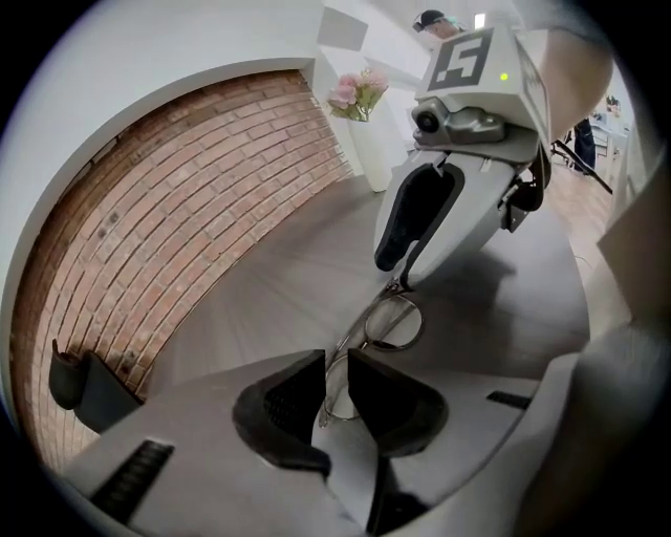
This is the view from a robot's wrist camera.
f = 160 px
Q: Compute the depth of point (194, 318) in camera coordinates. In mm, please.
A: 397
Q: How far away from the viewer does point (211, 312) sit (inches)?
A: 14.3
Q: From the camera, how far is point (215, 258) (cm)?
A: 51.9
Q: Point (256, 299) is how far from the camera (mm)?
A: 291
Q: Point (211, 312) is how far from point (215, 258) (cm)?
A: 25.3
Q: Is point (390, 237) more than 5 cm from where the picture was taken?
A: yep
